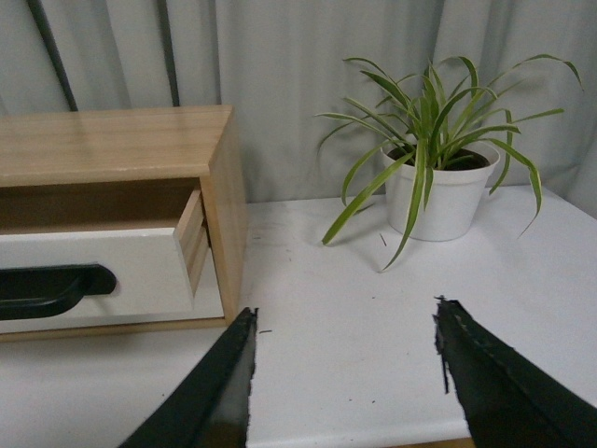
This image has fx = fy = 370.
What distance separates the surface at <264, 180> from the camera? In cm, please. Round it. 71 centimetres
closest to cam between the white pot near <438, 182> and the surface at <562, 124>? the white pot near <438, 182>
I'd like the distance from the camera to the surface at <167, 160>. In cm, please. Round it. 36 centimetres
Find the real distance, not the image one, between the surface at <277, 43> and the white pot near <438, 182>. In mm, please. 328 millimetres
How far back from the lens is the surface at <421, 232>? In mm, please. 599 millimetres
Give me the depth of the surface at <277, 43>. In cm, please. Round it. 58 centimetres
